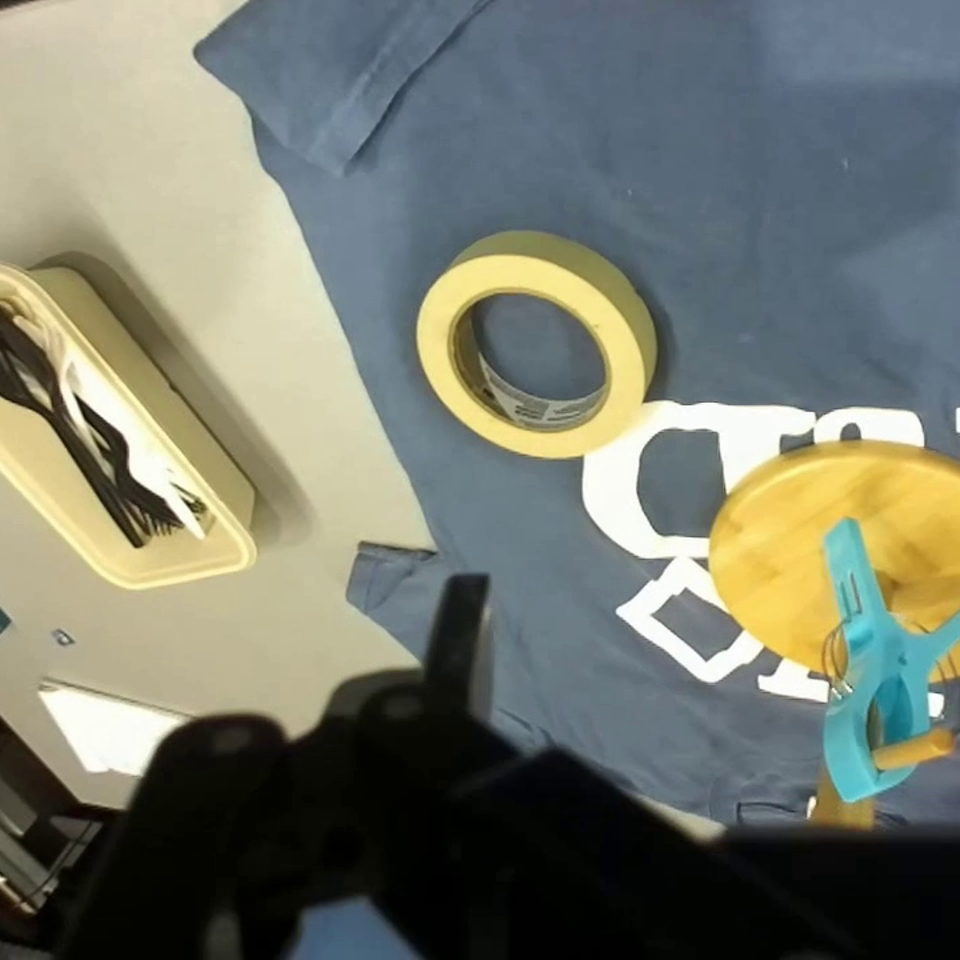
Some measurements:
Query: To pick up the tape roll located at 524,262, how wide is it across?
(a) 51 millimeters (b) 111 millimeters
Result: b
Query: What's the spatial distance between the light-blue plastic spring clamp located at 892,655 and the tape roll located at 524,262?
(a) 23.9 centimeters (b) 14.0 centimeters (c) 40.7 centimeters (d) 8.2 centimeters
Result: a
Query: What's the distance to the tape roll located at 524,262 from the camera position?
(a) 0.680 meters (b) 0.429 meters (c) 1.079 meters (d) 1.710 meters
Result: b
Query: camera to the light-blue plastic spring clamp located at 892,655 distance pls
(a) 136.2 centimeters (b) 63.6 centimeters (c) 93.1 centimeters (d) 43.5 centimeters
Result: d
